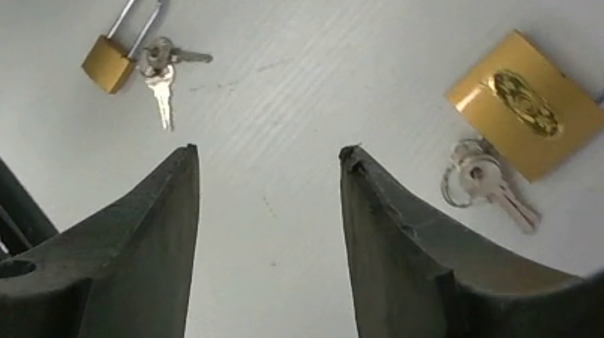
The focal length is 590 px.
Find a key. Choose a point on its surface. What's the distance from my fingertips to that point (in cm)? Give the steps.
Where the fingertips would meet: pixel (269, 157), depth ≈ 14.9 cm
Key: pixel (481, 178), depth ≈ 28.2 cm
Forward = object depth - fingertip depth = 28.2 - 14.9 = 13.3 cm
Right of the fingertips ≈ 10.1 cm
Down from the fingertips ≈ 2.5 cm
Straight-line distance = √(forward² + right² + down²) = √(13.3² + 10.1² + 2.5²) = 16.9 cm
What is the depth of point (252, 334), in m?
0.341
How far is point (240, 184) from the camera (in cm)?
34.3
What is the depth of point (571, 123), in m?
0.257
